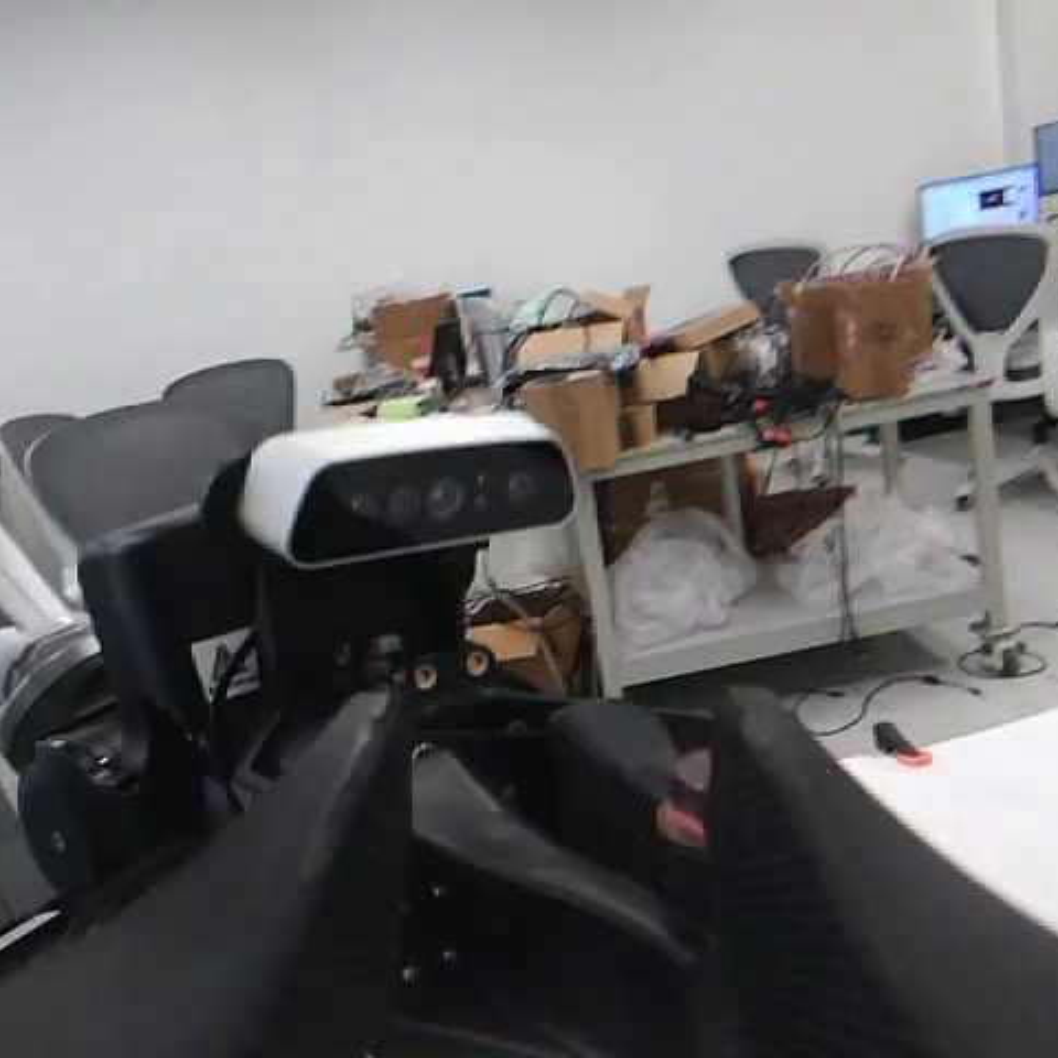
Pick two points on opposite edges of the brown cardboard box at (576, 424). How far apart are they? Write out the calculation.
Physical size: about 19.5 cm
Edges: (567, 375), (586, 470)
Apparent size = sqrt((586 - 567)^2 + (470 - 375)^2) = 97 px
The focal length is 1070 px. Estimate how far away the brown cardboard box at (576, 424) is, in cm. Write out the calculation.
Depth = focal length * physical size / apparent size = 1070 * 19.5 / 97 = 215.1 cm
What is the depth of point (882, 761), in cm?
76.3
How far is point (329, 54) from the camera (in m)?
3.40
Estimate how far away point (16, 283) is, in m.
3.36
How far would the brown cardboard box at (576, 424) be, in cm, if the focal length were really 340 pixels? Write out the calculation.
Depth = focal length * physical size / apparent size = 340 * 19.5 / 97 = 68.4 cm
